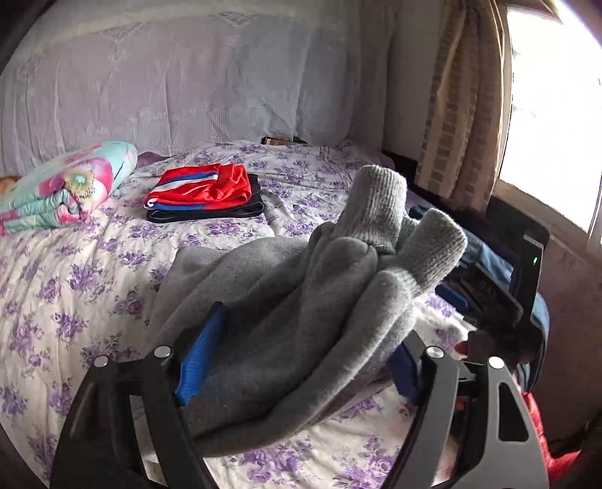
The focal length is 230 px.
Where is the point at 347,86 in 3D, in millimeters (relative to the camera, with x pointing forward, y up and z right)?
(761, 650, 195)

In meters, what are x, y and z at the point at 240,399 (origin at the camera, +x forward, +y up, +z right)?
(0.078, -0.063, -0.024)

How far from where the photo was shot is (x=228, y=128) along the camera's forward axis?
0.70m

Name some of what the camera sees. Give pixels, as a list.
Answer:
- grey fleece pants (286, 312)
- bed (75, 282)

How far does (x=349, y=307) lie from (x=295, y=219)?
0.43 m

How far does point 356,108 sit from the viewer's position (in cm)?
83.4

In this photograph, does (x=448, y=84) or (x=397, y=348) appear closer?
(x=397, y=348)

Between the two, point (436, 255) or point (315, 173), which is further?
point (315, 173)

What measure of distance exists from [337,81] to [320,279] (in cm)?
93.4

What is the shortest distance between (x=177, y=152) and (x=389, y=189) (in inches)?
32.56

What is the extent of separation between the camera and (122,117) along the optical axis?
1.738ft

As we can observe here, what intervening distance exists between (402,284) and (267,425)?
76 mm

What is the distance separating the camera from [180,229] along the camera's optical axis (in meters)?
0.39

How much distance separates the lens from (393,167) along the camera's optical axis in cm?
83.9

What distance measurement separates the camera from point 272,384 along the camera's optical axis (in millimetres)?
80

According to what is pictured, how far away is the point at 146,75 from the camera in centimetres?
49.1

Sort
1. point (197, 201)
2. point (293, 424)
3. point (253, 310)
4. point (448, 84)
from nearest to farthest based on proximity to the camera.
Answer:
point (293, 424) < point (253, 310) < point (197, 201) < point (448, 84)

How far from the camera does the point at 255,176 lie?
558mm
